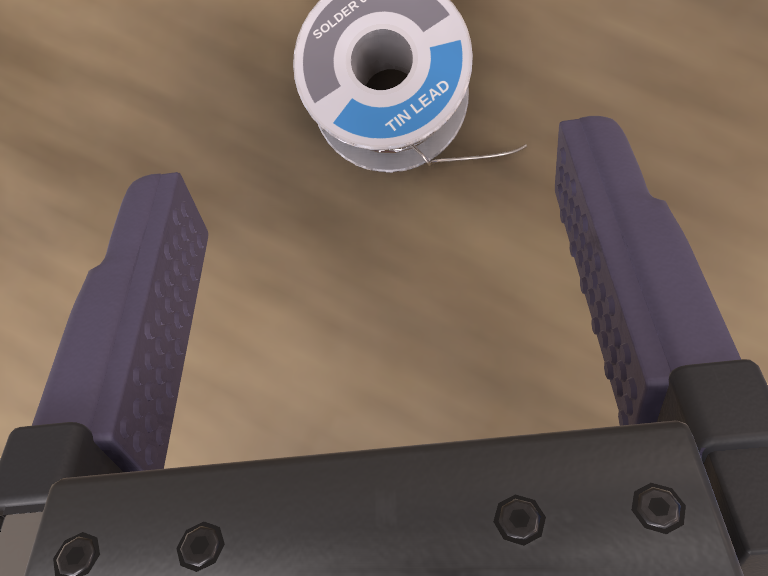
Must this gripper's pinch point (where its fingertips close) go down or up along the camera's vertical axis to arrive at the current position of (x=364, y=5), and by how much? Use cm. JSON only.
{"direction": "up", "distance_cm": 6.1}

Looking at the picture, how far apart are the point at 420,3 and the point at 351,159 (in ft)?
0.175

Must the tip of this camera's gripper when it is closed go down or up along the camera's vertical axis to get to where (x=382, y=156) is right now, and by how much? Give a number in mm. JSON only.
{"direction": "up", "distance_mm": 23}

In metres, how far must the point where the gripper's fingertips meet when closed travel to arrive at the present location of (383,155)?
0.097

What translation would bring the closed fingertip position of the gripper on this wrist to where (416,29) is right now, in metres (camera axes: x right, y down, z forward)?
(0.012, -0.054, 0.066)

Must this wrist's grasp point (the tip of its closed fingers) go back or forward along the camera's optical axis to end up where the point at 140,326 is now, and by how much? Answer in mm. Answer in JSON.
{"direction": "back", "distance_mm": 27}

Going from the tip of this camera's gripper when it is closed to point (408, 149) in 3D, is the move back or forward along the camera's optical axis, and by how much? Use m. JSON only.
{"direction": "forward", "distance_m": 0.092}

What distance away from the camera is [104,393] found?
0.094 m

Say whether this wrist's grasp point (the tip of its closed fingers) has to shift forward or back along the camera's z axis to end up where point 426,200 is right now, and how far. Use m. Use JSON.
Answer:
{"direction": "forward", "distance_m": 0.094}

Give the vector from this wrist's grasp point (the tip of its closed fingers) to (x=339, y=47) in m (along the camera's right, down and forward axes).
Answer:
(-0.011, -0.049, 0.067)

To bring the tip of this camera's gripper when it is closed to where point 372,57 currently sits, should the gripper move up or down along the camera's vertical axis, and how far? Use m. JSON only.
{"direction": "up", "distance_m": 0.052}

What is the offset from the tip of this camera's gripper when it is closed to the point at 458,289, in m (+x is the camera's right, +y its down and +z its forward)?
(0.027, 0.021, 0.092)

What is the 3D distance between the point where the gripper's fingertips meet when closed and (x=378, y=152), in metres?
0.096

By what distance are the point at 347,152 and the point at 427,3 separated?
5.3 centimetres

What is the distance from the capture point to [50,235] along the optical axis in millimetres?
234

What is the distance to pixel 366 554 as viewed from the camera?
6.5 centimetres

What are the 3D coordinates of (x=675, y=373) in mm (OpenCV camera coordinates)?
(36, 10, 83)

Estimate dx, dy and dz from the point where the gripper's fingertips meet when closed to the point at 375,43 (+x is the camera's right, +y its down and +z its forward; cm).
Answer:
(0.0, -5.3, 7.6)

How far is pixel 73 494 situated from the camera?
0.073 meters

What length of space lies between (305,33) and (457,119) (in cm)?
5.6
